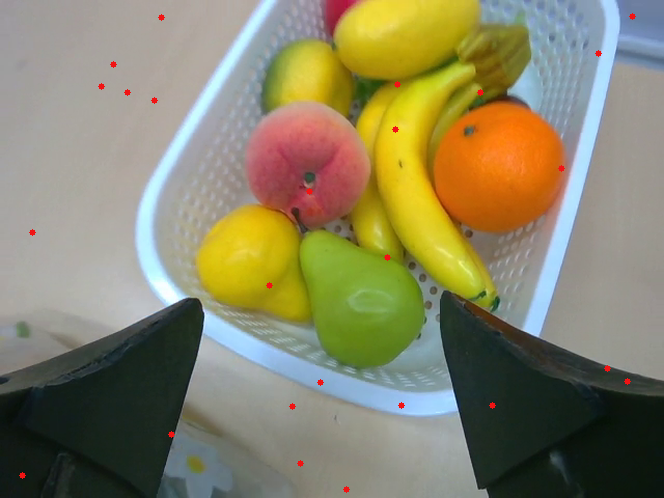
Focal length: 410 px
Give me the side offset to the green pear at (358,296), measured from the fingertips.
Right 1.9 cm.

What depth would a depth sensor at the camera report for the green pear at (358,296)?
22.7 cm.

